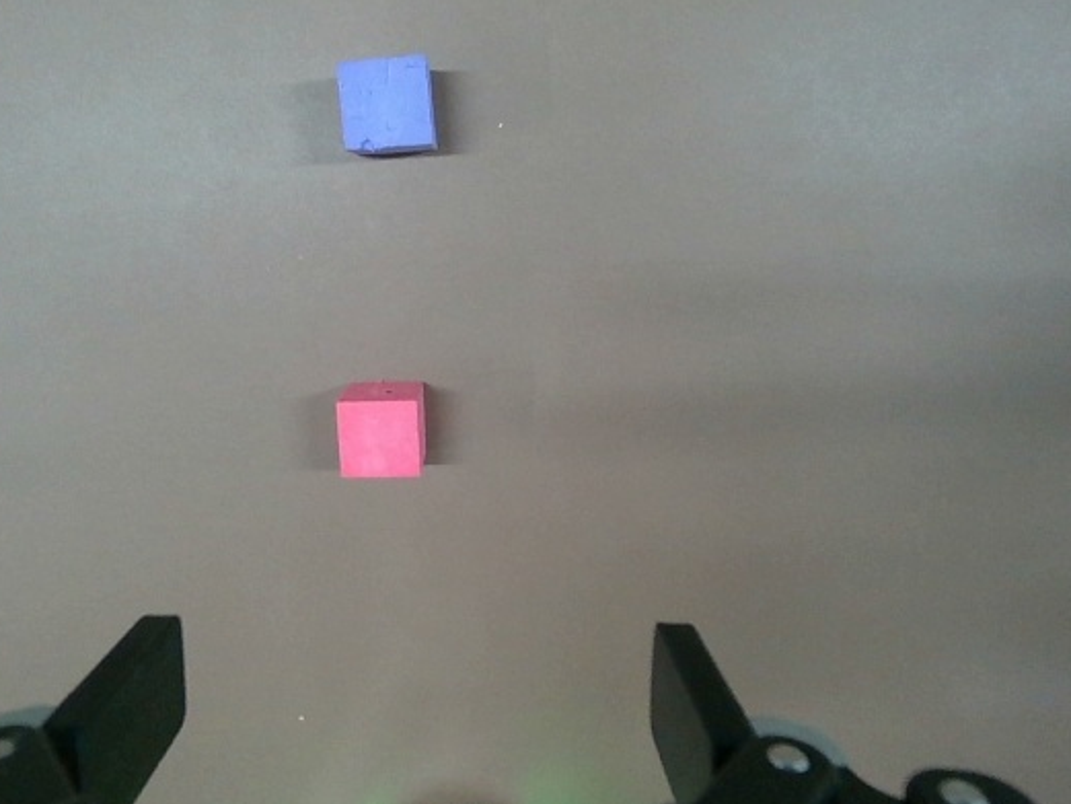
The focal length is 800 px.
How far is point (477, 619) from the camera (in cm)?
68.2
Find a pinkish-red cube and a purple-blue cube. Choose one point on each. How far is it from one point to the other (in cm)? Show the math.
Pinkish-red cube: pixel (379, 430), depth ≈ 58.7 cm
Purple-blue cube: pixel (383, 105), depth ≈ 53.8 cm
Gap in the image plane ≈ 22.4 cm
Depth gap = 58.7 - 53.8 = 4.9 cm
Distance = √(gap in the image plane² + depth gap²) = √(22.4² + 4.9²) = 22.9 cm
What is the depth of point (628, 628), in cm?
68.2
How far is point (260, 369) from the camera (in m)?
0.639
